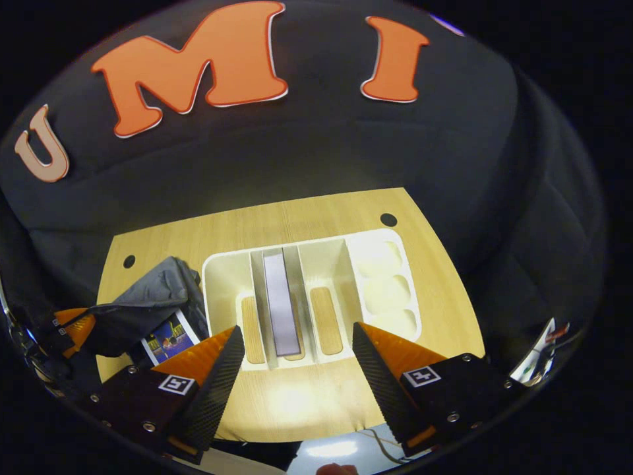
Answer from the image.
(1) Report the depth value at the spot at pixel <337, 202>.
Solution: 26.5 inches or so.
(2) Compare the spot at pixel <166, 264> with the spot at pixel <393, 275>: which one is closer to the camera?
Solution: The spot at pixel <393, 275> is the nearer one.
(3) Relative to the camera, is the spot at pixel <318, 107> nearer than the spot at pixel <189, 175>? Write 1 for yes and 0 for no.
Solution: 1
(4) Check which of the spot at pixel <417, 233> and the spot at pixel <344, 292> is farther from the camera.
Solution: The spot at pixel <417, 233> is farther.
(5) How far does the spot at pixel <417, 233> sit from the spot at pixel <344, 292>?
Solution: Roughly 13.6 inches in a straight line.
